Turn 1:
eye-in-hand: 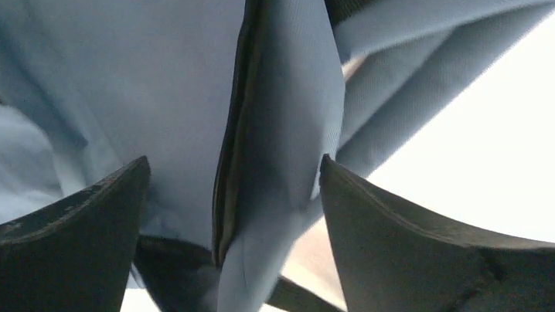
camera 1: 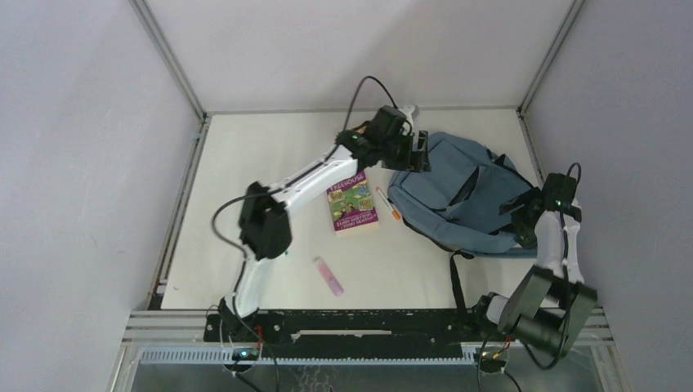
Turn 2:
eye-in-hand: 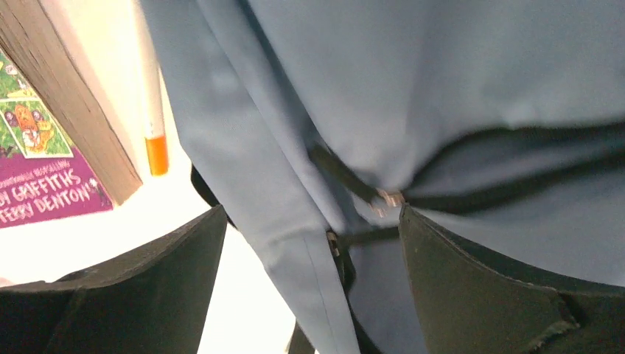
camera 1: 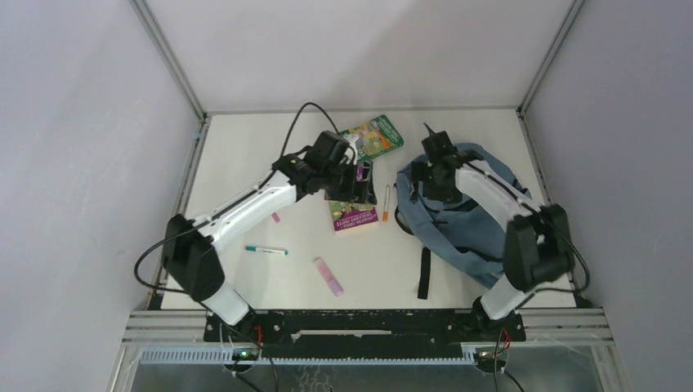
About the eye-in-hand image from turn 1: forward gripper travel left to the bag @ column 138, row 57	0.082m
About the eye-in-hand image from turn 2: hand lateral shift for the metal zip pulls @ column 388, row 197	0.045m right
